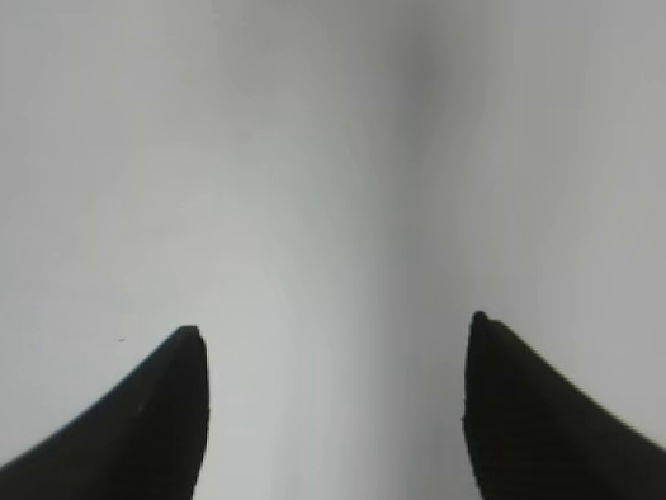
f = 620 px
What's the distance from my viewpoint to the spot at pixel column 72, row 317? [m]
roughly 0.312 m

How far back from the lens is the spot at pixel column 279, row 428? [m]
roughly 0.332 m

Quick one: depth of the spot at pixel column 346, row 232? [m]
roughly 0.316 m

If I'm looking through this camera, how far away is the spot at pixel column 497, row 3? [m]
roughly 0.302 m

If I'm looking through this camera, how far away is the spot at pixel column 273, row 126? [m]
roughly 0.303 m

Can you tell if the spot at pixel column 142, row 236 is more than 0.4 m away from the camera? Return a boolean.
false

